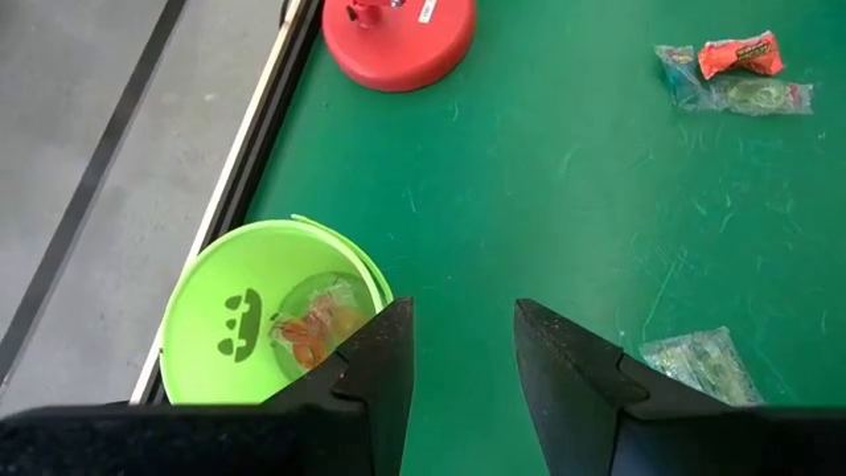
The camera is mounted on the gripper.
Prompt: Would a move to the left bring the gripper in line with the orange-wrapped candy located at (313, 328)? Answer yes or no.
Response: Yes

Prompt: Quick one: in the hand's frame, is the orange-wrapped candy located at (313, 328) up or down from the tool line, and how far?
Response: Go 0.133 m down.

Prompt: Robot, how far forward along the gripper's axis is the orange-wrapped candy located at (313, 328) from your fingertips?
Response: 0.211 m more.

